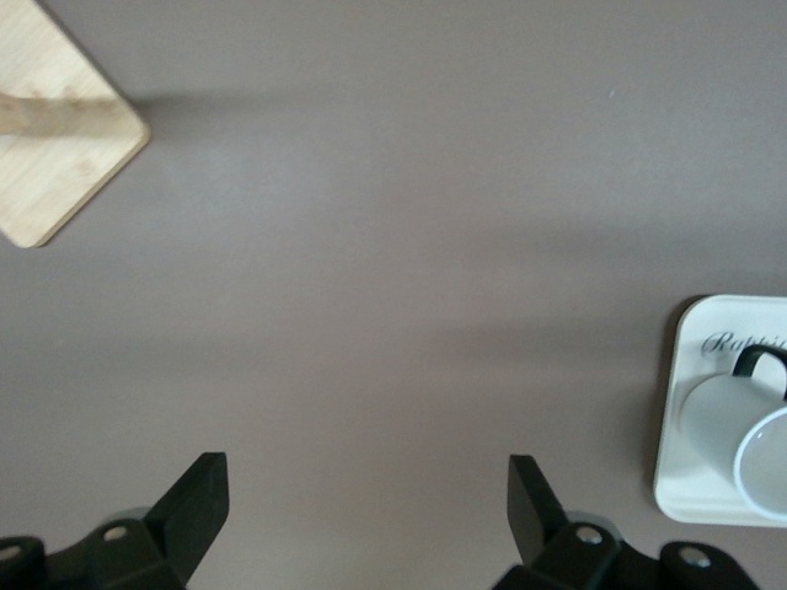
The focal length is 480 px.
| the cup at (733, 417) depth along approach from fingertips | 21.0 centimetres. |
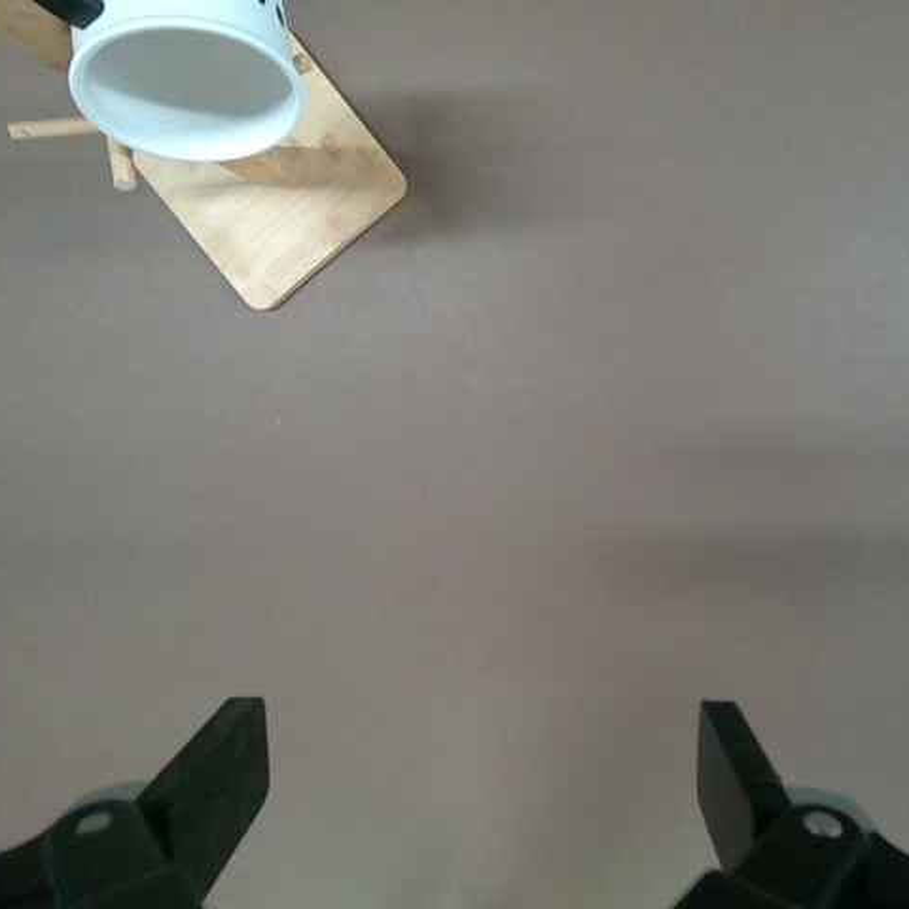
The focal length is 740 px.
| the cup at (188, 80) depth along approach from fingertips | 17.8 centimetres. |
